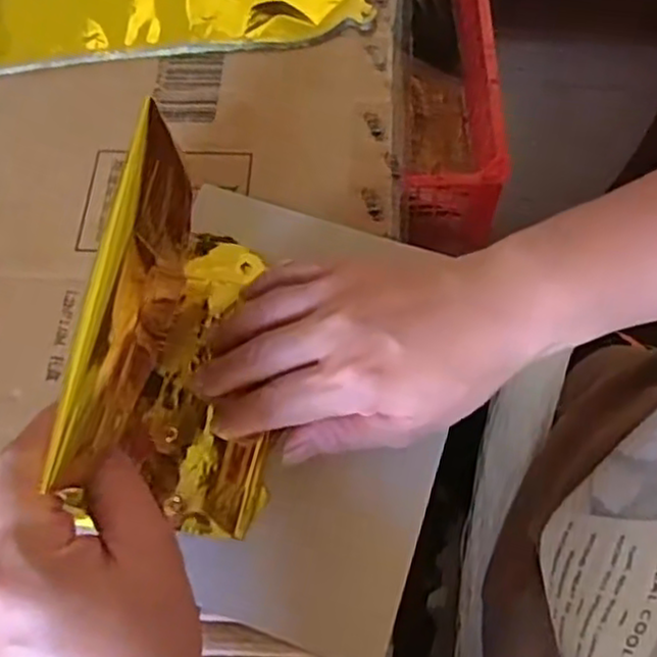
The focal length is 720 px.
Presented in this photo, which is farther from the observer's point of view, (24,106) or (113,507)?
(24,106)

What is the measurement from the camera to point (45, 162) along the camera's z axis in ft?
1.340

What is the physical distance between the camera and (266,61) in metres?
0.425

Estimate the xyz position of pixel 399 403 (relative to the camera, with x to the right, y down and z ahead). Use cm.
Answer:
(2.9, 2.8, 29.5)

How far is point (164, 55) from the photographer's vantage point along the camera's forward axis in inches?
16.93

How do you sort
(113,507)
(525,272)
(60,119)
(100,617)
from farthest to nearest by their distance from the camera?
1. (60,119)
2. (525,272)
3. (113,507)
4. (100,617)

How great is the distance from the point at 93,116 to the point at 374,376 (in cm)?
24.9

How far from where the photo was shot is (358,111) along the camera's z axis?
0.411m

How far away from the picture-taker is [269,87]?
421 millimetres

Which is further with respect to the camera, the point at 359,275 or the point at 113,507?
the point at 359,275

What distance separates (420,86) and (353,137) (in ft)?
1.507

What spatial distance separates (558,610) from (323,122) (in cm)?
28.3

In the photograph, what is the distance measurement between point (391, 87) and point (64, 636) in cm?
32.3

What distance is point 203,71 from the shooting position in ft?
1.391

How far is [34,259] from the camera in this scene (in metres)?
0.387

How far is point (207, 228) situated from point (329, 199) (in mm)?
68

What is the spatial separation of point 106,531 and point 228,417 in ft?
0.294

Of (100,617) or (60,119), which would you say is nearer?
(100,617)

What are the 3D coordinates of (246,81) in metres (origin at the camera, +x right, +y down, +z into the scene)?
(-0.050, -0.153, 0.422)

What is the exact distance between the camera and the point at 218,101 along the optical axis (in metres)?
0.418

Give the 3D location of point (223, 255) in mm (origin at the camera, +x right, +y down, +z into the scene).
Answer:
(-55, -41, 378)

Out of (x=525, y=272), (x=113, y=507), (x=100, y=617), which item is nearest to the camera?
(x=100, y=617)

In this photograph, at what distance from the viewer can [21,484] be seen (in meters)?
0.239
